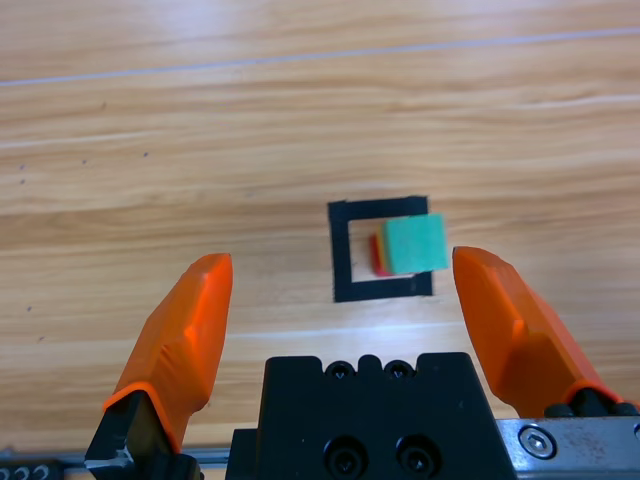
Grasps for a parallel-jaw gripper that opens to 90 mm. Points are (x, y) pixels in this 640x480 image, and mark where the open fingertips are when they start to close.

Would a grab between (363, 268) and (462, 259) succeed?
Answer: Yes

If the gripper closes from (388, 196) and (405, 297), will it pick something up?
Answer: Yes

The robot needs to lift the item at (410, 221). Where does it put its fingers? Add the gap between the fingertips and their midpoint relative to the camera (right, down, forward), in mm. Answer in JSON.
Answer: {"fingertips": [[371, 249], [448, 240]], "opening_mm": 67, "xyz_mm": [79, 2, 341]}

